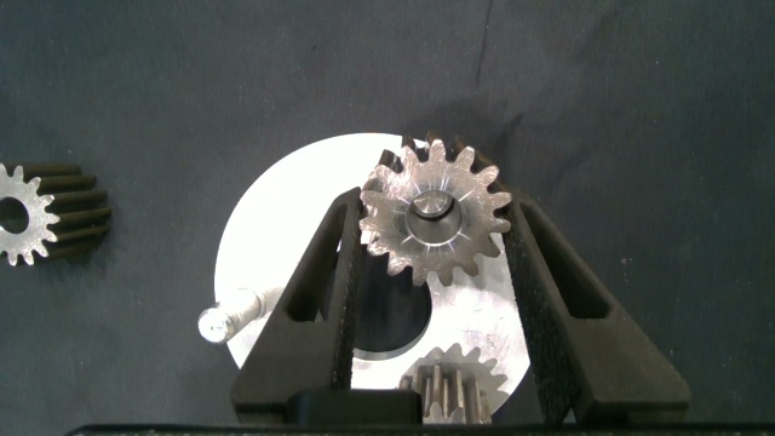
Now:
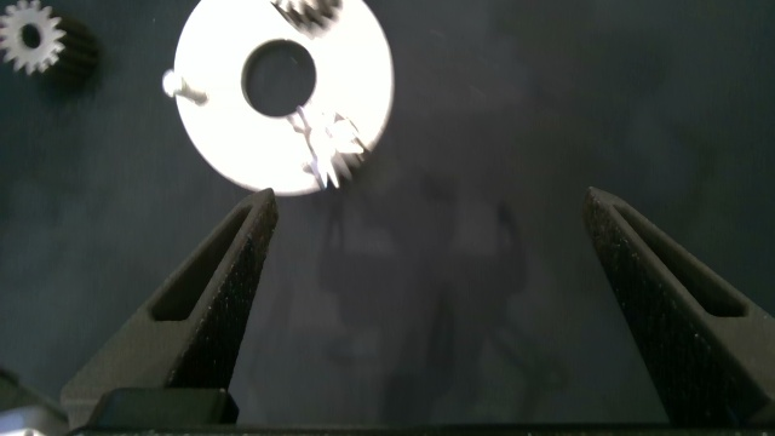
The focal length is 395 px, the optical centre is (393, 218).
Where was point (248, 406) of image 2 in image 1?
out of view
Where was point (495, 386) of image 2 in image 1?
out of view
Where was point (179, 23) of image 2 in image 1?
[225, 189]
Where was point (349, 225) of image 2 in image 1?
out of view
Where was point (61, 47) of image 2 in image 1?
[53, 236]
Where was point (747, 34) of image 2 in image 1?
out of view
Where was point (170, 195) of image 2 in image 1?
[199, 413]
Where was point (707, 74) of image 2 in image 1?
out of view
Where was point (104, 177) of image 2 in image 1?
[113, 375]
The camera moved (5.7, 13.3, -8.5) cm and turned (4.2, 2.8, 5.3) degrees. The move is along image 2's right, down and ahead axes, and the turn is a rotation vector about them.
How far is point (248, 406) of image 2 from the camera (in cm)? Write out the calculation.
Same point in image 1: out of view, so can't triangulate
Depth by eye ≈ 27.3 cm
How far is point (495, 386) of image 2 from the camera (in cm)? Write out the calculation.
Same point in image 1: out of view, so can't triangulate
Depth by eye ≈ 25.8 cm
